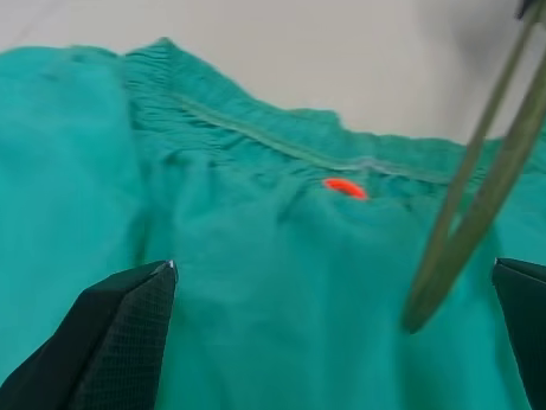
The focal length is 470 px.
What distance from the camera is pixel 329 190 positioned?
17.8 cm

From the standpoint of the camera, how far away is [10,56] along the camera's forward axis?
0.670 feet

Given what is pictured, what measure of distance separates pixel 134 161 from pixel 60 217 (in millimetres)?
32

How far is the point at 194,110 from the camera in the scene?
0.766 ft

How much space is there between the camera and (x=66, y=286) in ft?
0.47

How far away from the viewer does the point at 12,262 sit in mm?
154

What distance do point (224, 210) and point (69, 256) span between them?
0.05 meters

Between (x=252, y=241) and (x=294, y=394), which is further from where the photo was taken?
(x=252, y=241)

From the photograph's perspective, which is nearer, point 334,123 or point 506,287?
point 506,287

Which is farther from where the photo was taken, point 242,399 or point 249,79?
point 249,79

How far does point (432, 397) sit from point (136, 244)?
10.4 cm

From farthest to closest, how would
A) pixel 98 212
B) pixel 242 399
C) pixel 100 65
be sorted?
pixel 100 65
pixel 98 212
pixel 242 399

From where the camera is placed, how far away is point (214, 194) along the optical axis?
0.18 meters

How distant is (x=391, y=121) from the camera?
0.23 metres

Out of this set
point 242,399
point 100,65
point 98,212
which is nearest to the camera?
point 242,399

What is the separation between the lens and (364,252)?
0.16 metres

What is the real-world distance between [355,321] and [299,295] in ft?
0.07

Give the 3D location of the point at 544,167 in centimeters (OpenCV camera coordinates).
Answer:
(11.3, -1.6, 19.0)

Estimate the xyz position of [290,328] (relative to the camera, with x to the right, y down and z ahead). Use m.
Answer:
(0.005, 0.038, 0.140)

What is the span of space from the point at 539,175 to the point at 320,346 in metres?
0.12

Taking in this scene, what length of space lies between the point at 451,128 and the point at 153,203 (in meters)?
0.15

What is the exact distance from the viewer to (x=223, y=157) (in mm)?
204

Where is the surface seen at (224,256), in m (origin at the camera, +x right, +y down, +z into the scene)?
(-0.016, 0.017, 0.157)
